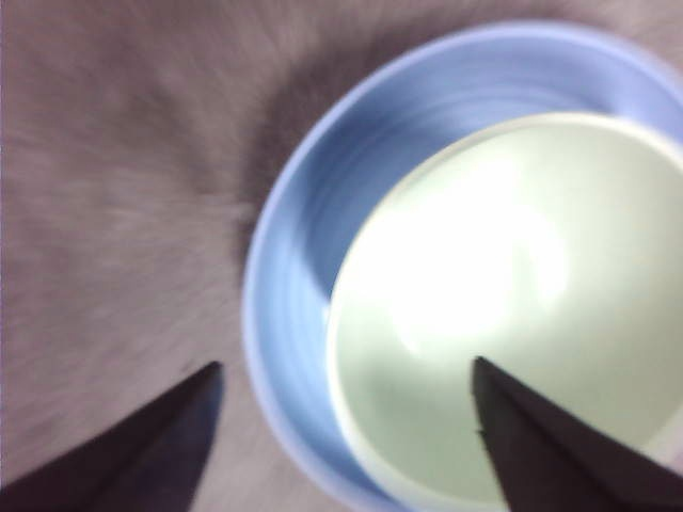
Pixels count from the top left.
### What's the along-axis gap between the gripper tips and the bowl at column 513, row 309, in mm? No need to be exact. Leave out the unit.
81

### quick check: the bowl at column 513, row 309 left or right of the tool tip
right

